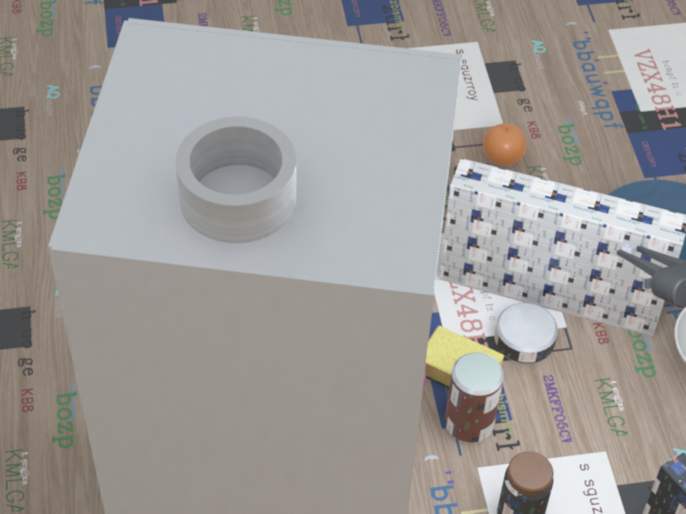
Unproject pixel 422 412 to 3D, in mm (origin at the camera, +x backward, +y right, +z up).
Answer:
(-1953, 107, -209)

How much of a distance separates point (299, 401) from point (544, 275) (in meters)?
0.78

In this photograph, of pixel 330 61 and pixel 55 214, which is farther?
pixel 55 214

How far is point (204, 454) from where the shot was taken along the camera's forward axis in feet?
4.62

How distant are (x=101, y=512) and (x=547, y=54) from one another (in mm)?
1070

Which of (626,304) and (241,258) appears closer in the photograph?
(241,258)

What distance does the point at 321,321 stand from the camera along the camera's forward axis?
1.22 m

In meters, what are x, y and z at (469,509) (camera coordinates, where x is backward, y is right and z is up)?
(-1.862, 0.162, -0.323)

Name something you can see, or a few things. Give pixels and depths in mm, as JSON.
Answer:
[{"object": "can", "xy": [526, 333], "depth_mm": 1996}, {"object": "box", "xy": [554, 245], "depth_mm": 1959}]

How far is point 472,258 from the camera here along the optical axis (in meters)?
2.03

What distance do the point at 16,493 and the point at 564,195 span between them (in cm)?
81.1

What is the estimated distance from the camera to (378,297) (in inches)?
46.41

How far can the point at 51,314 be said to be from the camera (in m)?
2.04

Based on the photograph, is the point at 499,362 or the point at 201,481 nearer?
the point at 201,481

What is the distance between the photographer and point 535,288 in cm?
204.0

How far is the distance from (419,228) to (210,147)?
7.42 inches

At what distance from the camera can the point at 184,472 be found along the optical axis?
1.44m

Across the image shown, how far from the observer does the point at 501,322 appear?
200.6 centimetres
